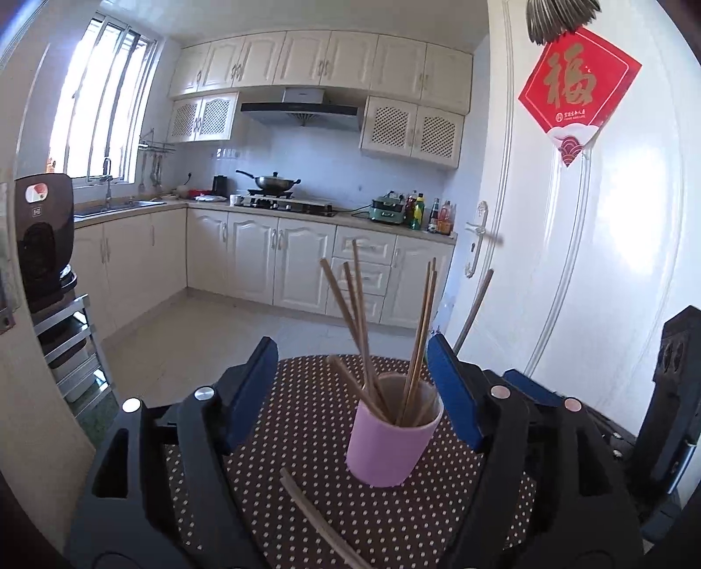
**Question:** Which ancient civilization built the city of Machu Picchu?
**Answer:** The Inca civilization

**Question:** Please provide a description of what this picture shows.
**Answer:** The picture shows a kitchen with pale cabinets seen from behind black and blue gripper parts, with a pink cup holding several thin sticks on a dark polka-dot surface in the foreground.

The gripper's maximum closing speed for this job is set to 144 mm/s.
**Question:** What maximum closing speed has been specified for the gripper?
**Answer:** 144 mm/s

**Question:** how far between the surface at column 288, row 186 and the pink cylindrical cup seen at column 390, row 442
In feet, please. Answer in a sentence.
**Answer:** In the real scene, the surface at column 288, row 186 and the pink cylindrical cup seen at column 390, row 442 are separated by 6.6 ft, point to point.

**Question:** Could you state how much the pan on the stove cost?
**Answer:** The price of the pan cannot be determined from the photo.

